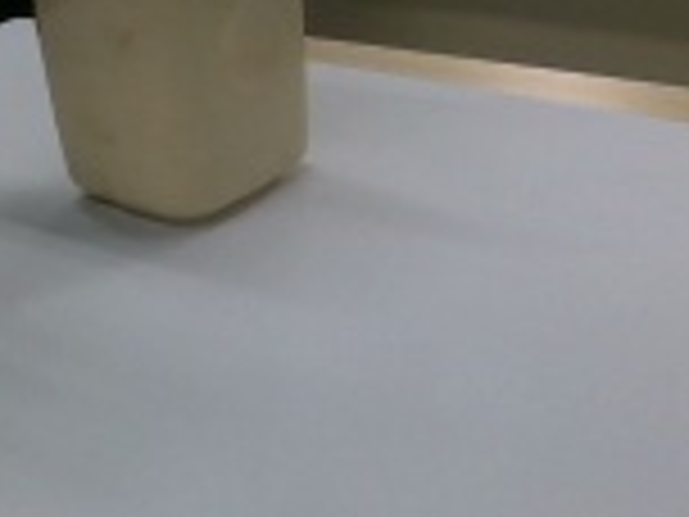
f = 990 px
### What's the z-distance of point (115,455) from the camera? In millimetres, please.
About 254 millimetres from the camera.

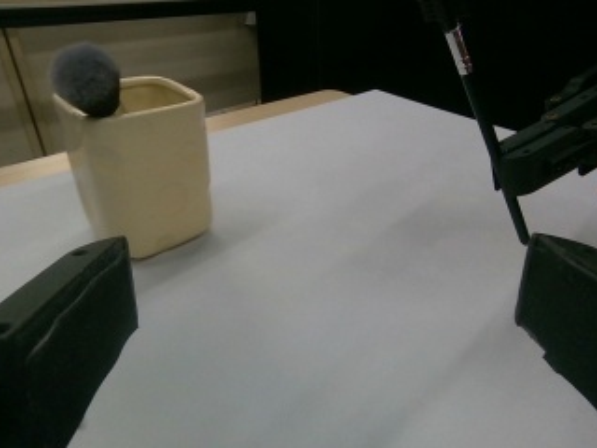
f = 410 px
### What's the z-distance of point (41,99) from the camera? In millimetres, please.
About 1292 millimetres from the camera.

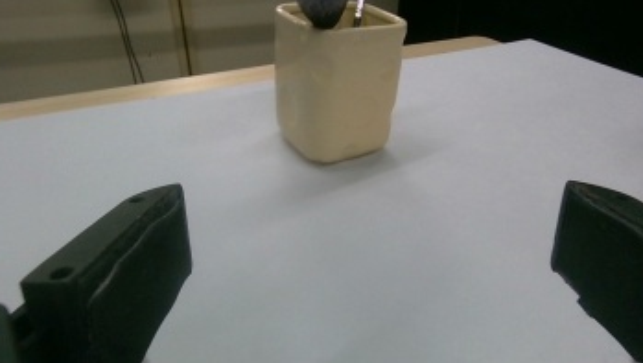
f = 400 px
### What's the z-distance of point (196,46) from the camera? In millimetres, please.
About 1469 millimetres from the camera.

